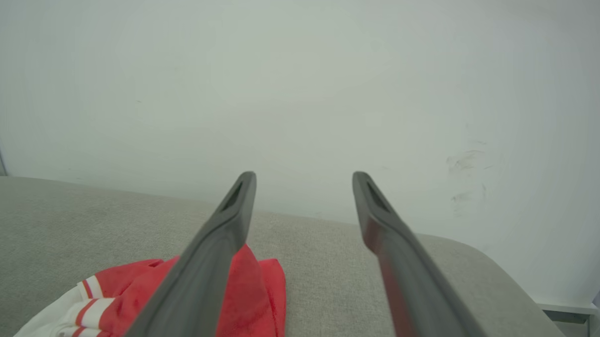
Distance, pixel (380, 105) to pixel (410, 152)?
A) 6.9 cm
B) 14.0 cm
B) 14.0 cm
What's the distance from my viewpoint to pixel (139, 298)?
A) 31.7 cm
B) 9.7 cm
C) 17.5 cm
D) 57.3 cm
C) 17.5 cm
How far is pixel (410, 152) from me, looking through this camera?
A) 30.5 cm
B) 15.7 cm
C) 114.9 cm
D) 59.2 cm
D) 59.2 cm
